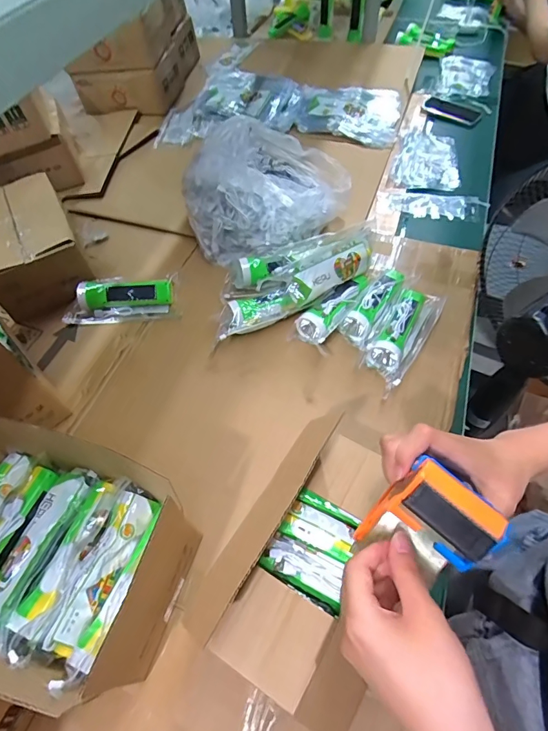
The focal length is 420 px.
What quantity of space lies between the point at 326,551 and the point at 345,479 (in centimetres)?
8.1

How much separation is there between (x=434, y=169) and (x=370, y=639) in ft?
3.705

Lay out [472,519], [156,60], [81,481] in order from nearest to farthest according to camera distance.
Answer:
1. [472,519]
2. [81,481]
3. [156,60]

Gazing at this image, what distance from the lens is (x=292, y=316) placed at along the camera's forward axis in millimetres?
746

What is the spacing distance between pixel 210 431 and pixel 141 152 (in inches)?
34.65

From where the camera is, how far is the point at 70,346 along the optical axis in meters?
0.778

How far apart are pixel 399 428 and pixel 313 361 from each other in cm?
17.9

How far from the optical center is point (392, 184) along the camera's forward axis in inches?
41.70

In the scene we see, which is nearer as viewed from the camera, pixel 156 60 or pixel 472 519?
pixel 472 519

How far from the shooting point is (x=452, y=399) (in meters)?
0.683

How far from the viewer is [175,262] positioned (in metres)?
0.947

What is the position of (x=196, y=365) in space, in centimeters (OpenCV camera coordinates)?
(-13.6, 0.1, 72.6)

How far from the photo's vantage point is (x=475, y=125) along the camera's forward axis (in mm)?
1227

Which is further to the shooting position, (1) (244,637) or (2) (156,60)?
(2) (156,60)

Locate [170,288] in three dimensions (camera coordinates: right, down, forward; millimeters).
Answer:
(-202, -150, 815)

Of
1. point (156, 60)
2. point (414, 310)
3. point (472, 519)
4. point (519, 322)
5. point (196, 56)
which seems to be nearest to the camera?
point (472, 519)

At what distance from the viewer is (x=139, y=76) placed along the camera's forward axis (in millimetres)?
1275

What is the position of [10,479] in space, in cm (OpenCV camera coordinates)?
(-32.6, 14.2, 50.7)

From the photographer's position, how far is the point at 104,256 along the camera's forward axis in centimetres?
96.3

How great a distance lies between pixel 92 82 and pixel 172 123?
0.951 ft

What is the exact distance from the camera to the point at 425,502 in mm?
253

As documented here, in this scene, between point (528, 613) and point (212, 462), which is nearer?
point (528, 613)

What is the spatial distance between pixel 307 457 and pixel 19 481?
1.166ft
